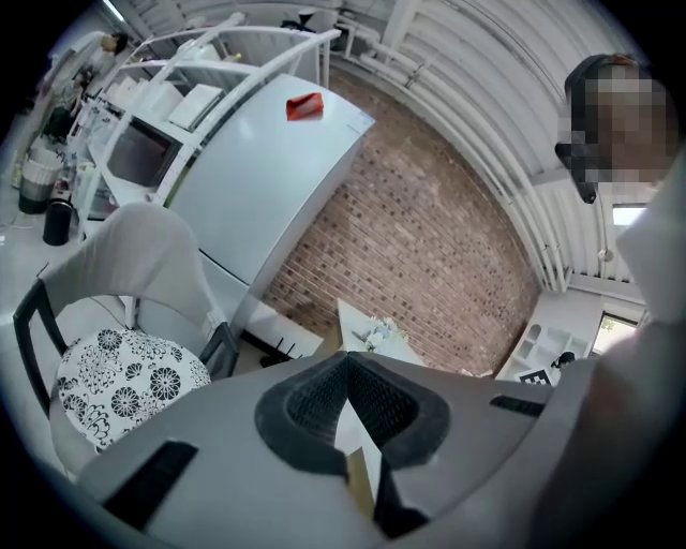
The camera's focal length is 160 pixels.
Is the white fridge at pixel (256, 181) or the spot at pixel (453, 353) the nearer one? The white fridge at pixel (256, 181)
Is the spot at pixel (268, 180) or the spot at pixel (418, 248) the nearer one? The spot at pixel (268, 180)
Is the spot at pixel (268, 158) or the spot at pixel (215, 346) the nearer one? The spot at pixel (215, 346)
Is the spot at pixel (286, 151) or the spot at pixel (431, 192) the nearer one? The spot at pixel (286, 151)
